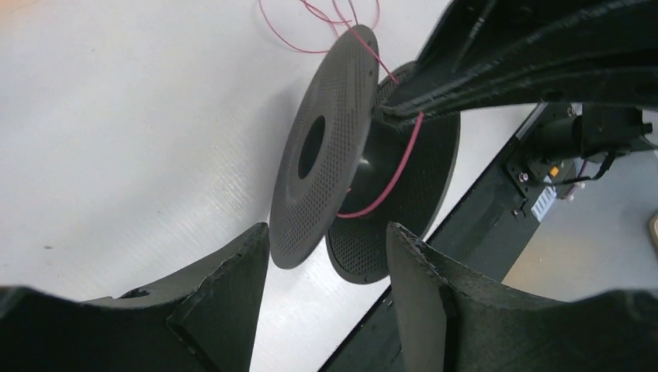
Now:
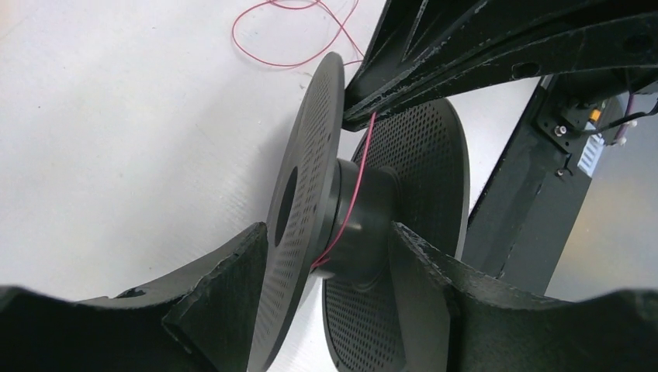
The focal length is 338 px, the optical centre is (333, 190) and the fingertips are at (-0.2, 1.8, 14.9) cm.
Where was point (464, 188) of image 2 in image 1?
[439, 200]
